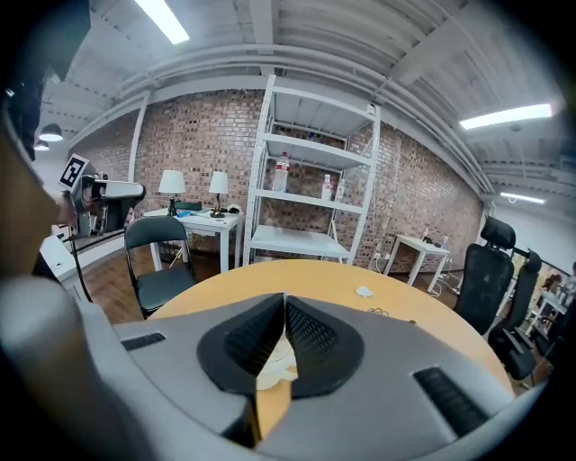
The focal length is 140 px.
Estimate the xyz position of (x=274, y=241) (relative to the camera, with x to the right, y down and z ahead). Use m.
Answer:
(-0.109, 0.096, 1.123)

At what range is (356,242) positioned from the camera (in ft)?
3.69

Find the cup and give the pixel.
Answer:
(275, 362)

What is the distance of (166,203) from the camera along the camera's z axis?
150.6cm

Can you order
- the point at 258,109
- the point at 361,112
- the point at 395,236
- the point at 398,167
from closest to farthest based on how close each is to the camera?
the point at 361,112 < the point at 258,109 < the point at 398,167 < the point at 395,236

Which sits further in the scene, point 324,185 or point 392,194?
point 392,194

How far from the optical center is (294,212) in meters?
1.62

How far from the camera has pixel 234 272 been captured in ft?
1.43

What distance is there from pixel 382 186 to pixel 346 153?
1.04 m

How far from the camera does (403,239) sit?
1.61 metres

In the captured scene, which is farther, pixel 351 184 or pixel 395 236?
pixel 395 236

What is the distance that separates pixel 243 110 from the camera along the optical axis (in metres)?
1.27

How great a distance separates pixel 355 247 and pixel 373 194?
0.91 meters

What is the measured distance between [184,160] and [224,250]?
55.40 inches

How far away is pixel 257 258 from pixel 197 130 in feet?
6.01

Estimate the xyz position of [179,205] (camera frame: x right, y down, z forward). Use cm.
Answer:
(-102.1, -23.2, 108.8)

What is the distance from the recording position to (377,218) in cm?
167.0

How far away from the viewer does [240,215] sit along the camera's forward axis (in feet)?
4.30
